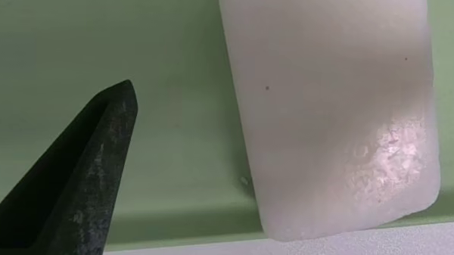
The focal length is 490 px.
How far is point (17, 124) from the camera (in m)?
0.165
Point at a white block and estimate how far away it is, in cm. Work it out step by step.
Pixel: (324, 20)
Edge pixels: (240, 112), (432, 80)
Size in the image = √((432 − 240)² + (112 − 80)²) = 195 px
Actual size ≈ 5.8 cm
Distance from the camera = focal length × actual size ÷ size in the image = 490 × 5.8 ÷ 195 = 14.6 cm
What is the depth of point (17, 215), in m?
0.080
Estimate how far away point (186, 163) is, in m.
0.174
